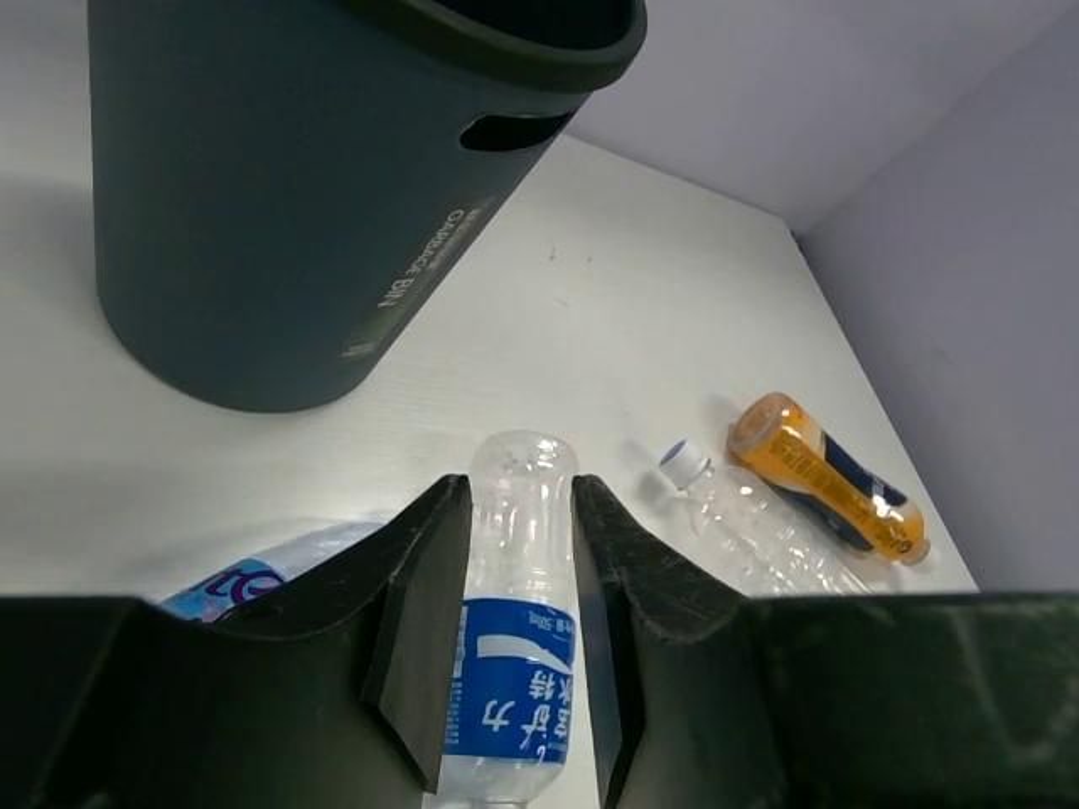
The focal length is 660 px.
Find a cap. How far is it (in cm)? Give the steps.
Pixel: (683, 462)
Endpoints: (668, 479), (700, 446)
Size in the image = sqrt((700 - 668)^2 + (479 - 446)^2) = 46 px
Physical size: about 3.2 cm
Depth = focal length * physical size / size in the image = 660 * 3.2 / 46 = 45.9 cm
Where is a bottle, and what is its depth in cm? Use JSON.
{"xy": [511, 695], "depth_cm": 28.9}
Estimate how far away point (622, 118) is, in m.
0.717
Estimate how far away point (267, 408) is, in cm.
34.9
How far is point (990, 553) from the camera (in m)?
0.728
